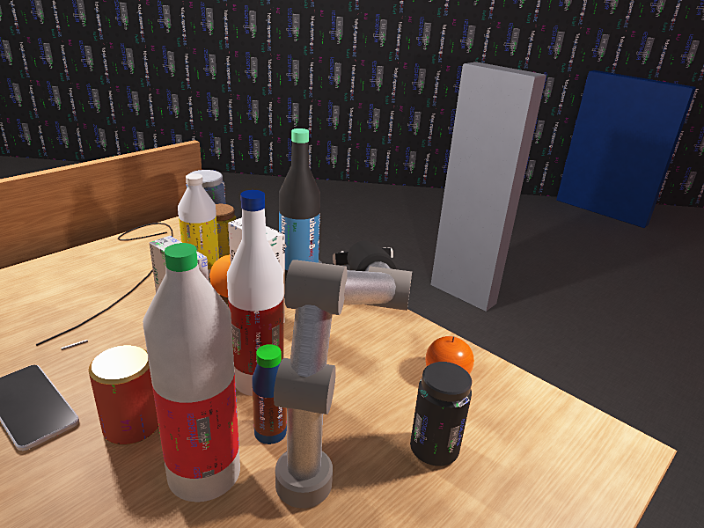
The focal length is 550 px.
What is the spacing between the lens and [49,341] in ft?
2.924

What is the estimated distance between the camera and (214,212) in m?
1.052

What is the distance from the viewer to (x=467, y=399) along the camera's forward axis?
0.669m

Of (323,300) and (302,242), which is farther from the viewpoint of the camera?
(302,242)

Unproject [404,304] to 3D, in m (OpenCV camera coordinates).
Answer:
(0.068, 0.053, 0.715)

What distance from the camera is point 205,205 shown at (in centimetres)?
103.2

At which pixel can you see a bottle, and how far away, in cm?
[254,292], 72.0 cm

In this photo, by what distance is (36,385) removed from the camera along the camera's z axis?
0.789 metres

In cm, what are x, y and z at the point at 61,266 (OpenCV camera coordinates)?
(-57.9, 0.4, 109.7)

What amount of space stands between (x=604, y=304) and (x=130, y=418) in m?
2.213

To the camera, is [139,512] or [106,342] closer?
[139,512]

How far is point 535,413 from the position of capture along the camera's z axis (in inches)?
31.83

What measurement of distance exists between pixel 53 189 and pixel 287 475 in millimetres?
840

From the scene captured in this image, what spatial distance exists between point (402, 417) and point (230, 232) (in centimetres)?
40.8

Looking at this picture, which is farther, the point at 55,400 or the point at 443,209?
the point at 443,209

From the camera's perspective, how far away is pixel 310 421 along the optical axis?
59.7 centimetres

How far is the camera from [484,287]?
2273mm

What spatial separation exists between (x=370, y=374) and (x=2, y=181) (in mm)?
810

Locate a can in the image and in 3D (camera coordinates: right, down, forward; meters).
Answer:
(124, 394), at (-0.277, 0.159, 0.672)
